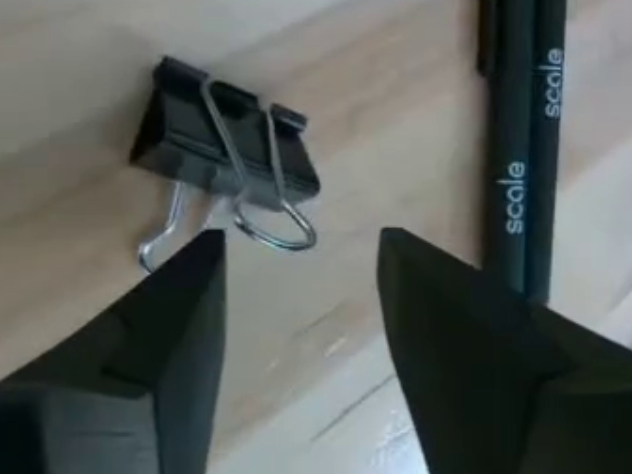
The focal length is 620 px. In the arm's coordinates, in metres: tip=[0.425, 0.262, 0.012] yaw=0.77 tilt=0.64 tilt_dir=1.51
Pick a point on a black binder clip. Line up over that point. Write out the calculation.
Black binder clip: at (215, 142)
Going straight down, the gripper lands at: (261, 251)
Gap right in the picture ~ -0.017 m
Gap up in the picture ~ 0.021 m
Picture right, in the arm's axes = (cos(yaw), sin(yaw)) = (cos(0.77), sin(0.77)) = (0.718, 0.696)
Picture up, in the arm's axes = (-sin(yaw), cos(yaw)) = (-0.696, 0.718)
Move = gap right * picture right + gap up * picture up = -0.017 * (0.718, 0.696) + 0.021 * (-0.696, 0.718) = (-0.027, 0.003) m
Goal = tip + move = (0.425, 0.262) + (-0.027, 0.003) = (0.398, 0.265) m
Length of the move = sqrt((-0.027)**2 + 0.003**2) = 0.027 m
Lined up before moving (within 0.02 m)? 0.027 >= 0.02, so no
